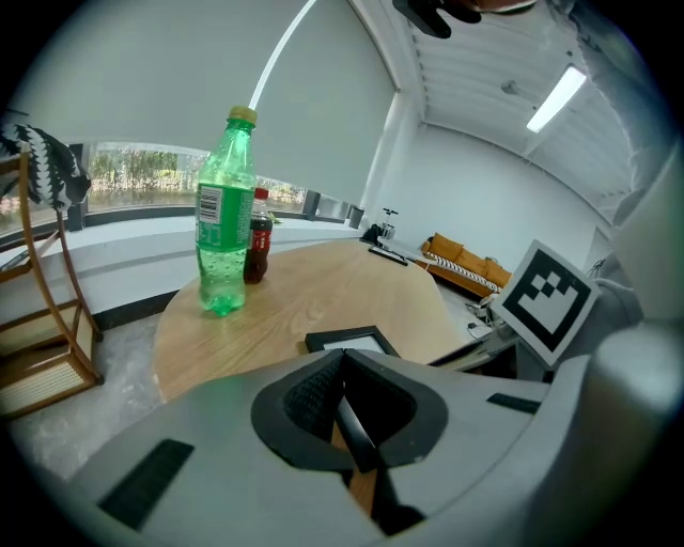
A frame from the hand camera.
Question: depth of pixel x=378, y=238
Reply in plain English.
Answer: I'd estimate 156 cm.

Question: What distance separates the orange sofa at pixel x=465, y=262 from the camera? Reply in plain English.
Answer: It's roughly 252 cm from the lens.

Question: Pixel x=315, y=269 or the green bottle at pixel x=224, y=214, which one's closer? Reply in plain English.
Answer: The green bottle at pixel x=224, y=214 is nearer the lens.

Question: how far the small dark bottle at pixel x=258, y=240 from the green bottle at pixel x=224, y=214
Reply in plain English.
Answer: Estimated: 11 cm.

Question: Along the viewing direction, how far away is pixel x=444, y=258? Reply in plain English.
Answer: Roughly 271 cm from the viewpoint.

Question: Depth of the small dark bottle at pixel x=258, y=240 from the viewer? Reply in plain English.
Answer: About 23 cm from the camera.

